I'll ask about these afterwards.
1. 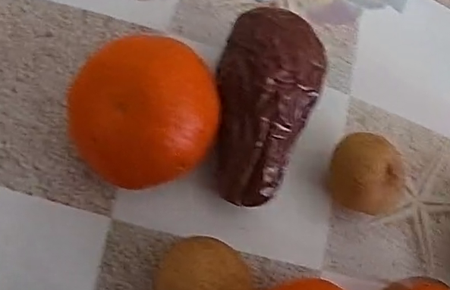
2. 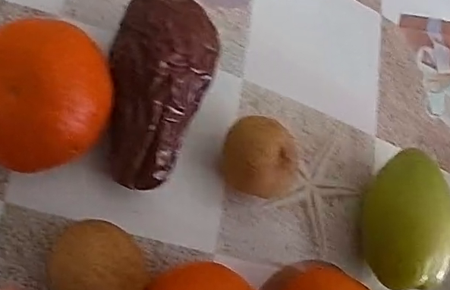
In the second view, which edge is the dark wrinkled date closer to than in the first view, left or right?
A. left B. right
A. left
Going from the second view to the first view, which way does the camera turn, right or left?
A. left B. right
A. left
